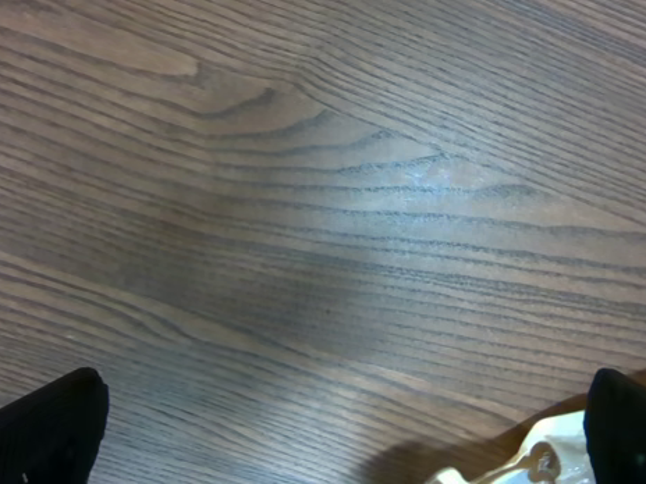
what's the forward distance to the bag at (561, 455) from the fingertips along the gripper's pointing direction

Close to 0.107 meters.

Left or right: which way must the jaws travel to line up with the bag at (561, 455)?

The answer is right.

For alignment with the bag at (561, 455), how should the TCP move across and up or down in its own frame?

It's 0.129 meters to the right and 0.158 meters down.

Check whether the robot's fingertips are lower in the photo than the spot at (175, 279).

Yes.

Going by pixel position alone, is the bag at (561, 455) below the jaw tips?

Yes.

